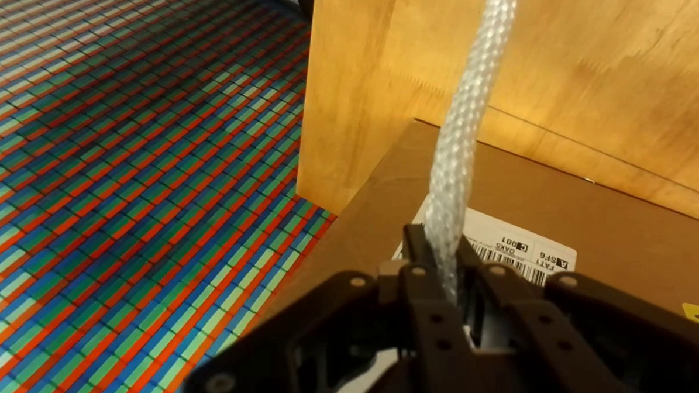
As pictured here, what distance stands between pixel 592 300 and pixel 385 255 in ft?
0.507

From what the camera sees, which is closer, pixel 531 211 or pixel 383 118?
pixel 531 211

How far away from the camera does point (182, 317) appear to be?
680 mm

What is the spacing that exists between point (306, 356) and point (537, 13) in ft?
0.862

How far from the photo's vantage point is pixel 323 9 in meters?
0.343

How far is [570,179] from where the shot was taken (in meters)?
0.326

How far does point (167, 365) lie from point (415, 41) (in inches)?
22.83

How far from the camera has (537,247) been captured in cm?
27.3

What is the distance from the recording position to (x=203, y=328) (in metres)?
0.677

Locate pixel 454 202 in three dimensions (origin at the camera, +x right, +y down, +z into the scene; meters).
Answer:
(0.038, 0.002, 0.154)

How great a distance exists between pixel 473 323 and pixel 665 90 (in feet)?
0.734

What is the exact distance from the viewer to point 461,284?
15.0 centimetres

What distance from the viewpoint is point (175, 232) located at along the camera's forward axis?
761 mm

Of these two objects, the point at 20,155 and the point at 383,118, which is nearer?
the point at 383,118

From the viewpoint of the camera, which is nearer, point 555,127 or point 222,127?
point 555,127

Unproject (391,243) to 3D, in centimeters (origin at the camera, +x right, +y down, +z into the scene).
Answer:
(2.6, 2.9, 26.8)

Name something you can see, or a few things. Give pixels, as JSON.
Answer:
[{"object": "white rope", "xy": [455, 146]}]

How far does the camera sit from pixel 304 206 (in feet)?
2.737
